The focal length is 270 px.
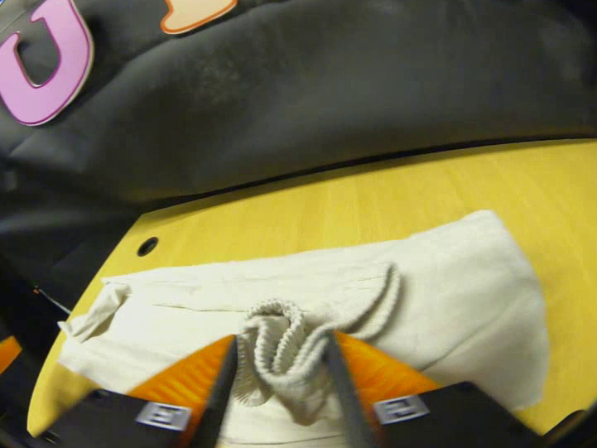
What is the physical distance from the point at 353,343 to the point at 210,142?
0.386 m

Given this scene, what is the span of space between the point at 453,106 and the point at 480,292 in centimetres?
31.0

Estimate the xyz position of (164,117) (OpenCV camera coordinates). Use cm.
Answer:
(-20.9, -19.4, 34.9)

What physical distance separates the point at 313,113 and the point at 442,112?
0.659ft

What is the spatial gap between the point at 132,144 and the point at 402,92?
0.442 metres

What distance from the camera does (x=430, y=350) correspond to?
0.515 ft

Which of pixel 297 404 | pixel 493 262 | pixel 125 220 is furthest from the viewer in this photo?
pixel 125 220

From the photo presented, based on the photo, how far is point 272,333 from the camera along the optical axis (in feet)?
0.452

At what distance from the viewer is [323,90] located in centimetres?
32.5

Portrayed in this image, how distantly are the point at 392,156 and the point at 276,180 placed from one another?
0.208 m

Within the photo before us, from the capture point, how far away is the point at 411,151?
1.305 feet

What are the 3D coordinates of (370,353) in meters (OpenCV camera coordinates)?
(0.036, 0.071, 0.111)

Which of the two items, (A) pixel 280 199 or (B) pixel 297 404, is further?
(A) pixel 280 199

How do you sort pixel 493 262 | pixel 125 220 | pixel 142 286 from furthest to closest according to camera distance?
1. pixel 125 220
2. pixel 142 286
3. pixel 493 262

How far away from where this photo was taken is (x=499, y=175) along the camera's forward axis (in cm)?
31.5

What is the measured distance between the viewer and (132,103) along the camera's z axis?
0.319 meters

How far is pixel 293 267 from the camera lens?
0.912 ft

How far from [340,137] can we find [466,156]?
0.223 meters

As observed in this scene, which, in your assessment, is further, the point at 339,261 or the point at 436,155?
the point at 436,155

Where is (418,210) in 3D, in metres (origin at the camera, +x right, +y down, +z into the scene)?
(0.154, -0.019, 0.313)

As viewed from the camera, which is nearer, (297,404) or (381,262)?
(297,404)

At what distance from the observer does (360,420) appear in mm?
61

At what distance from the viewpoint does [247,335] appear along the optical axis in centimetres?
13.7
